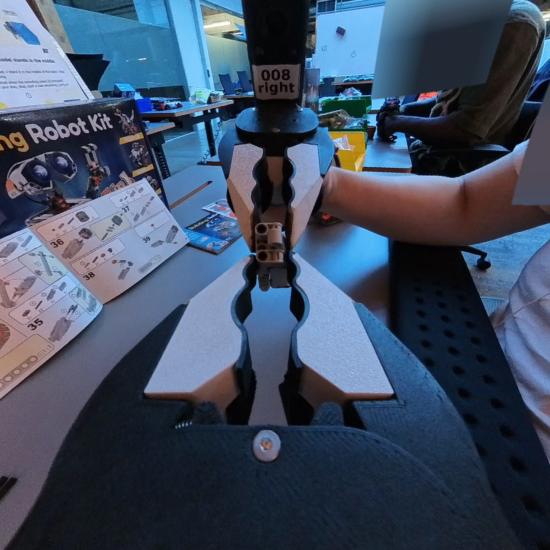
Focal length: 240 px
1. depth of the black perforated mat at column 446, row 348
23.7 cm
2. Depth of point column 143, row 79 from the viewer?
444.4 cm
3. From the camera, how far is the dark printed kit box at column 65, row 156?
30.0 cm
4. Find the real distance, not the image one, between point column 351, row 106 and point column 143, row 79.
486.9 cm
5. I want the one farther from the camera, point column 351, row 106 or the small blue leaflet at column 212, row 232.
Point column 351, row 106
